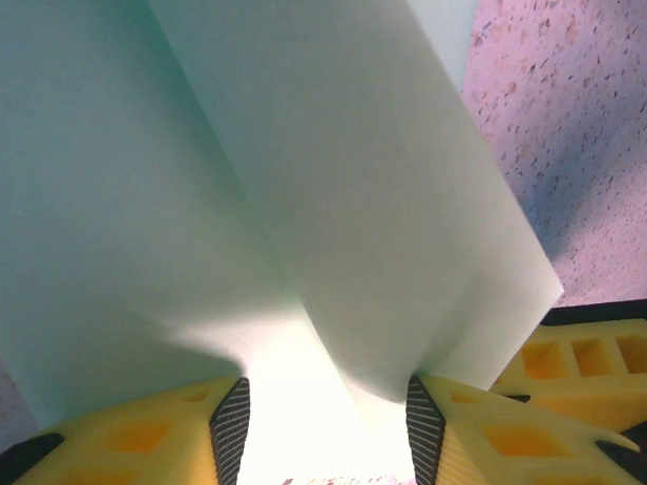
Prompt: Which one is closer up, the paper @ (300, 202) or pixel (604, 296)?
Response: the paper @ (300, 202)

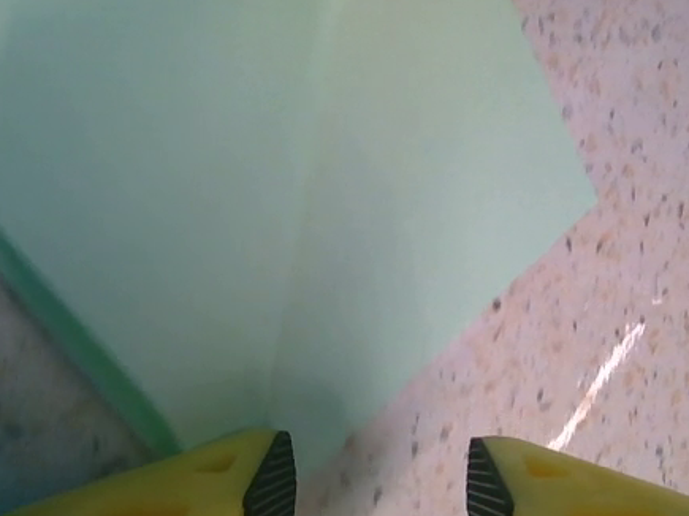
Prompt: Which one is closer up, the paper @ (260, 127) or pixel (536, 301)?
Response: the paper @ (260, 127)

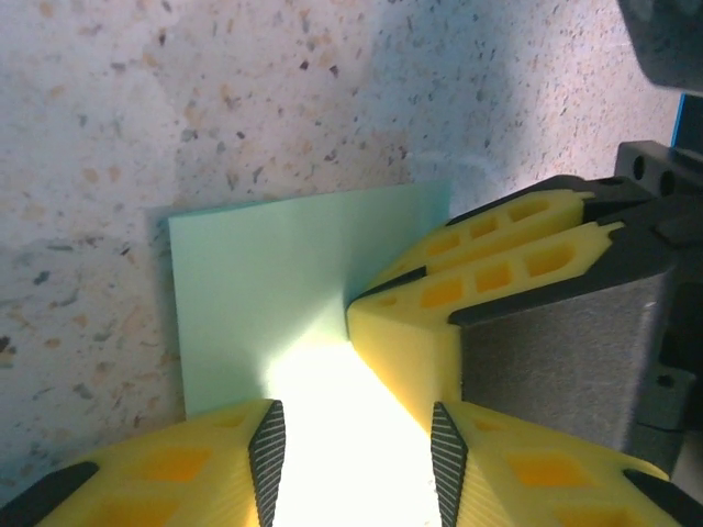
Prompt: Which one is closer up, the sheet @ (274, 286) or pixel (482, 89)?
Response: the sheet @ (274, 286)

